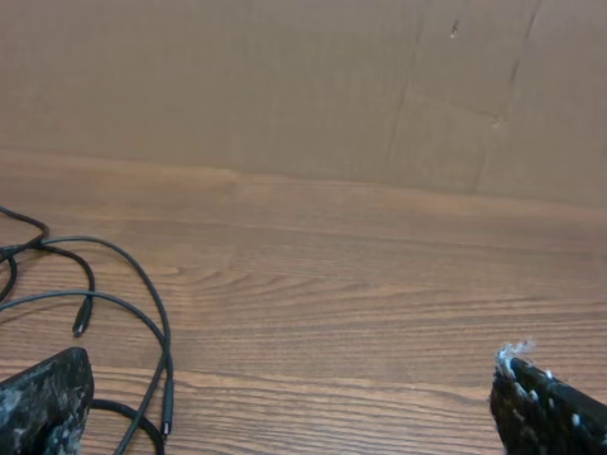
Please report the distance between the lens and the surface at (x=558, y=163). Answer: 63.1cm
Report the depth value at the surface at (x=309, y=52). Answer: 54.3cm
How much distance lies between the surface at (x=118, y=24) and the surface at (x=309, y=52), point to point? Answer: 24.7cm
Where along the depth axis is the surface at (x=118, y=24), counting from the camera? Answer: 51.8cm
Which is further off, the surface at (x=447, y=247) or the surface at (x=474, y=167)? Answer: the surface at (x=474, y=167)
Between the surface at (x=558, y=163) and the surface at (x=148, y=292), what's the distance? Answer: 61.3cm
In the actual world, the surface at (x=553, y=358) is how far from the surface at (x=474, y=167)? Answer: 35.0cm
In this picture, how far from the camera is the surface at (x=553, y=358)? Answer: 34.9cm
